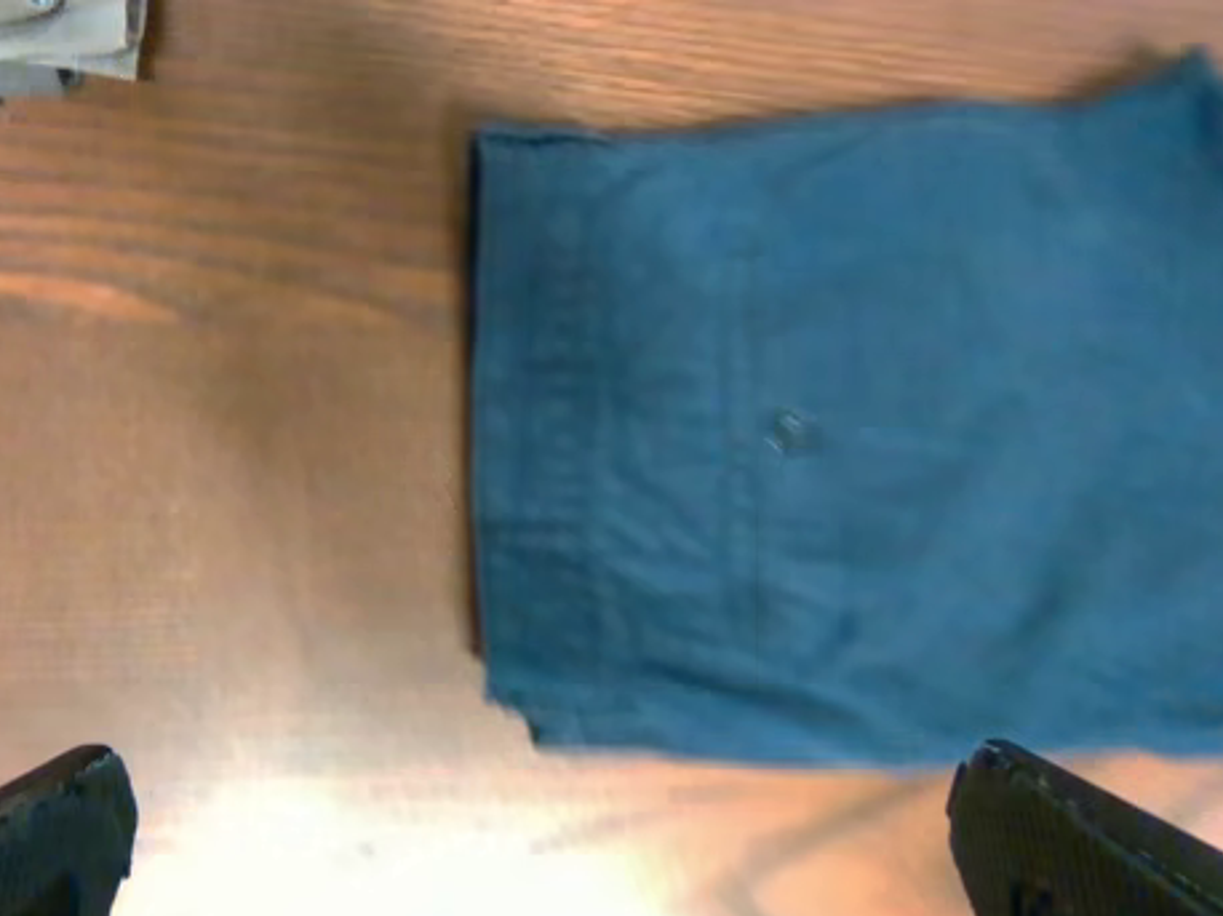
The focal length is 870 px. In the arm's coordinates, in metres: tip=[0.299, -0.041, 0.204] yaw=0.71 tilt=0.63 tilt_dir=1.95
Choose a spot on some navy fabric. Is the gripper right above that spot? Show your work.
Navy fabric: pixel (933, 364)
Spot straight below the gripper: (398, 660)
Offset right in the image ≈ 0.206 m
Offset up in the image ≈ 0.116 m
Image right, in the arm's axes = (cos(yaw), sin(yaw)) = (cos(0.71), sin(0.71)) = (0.758, 0.652)
Image up, in the arm's axes = (-sin(yaw), cos(yaw)) = (-0.652, 0.758)
Move = offset right × image right + offset up × image up = 0.206 × (0.758, 0.652) + 0.116 × (-0.652, 0.758) = (0.081, 0.222) m
New position = tip + move = (0.299, -0.041) + (0.081, 0.222) = (0.380, 0.181) m
Length of the move = √(0.081² + 0.222²) = 0.236 m
Lined up (within 0.02 m)? 0.236 ≥ 0.02, so no
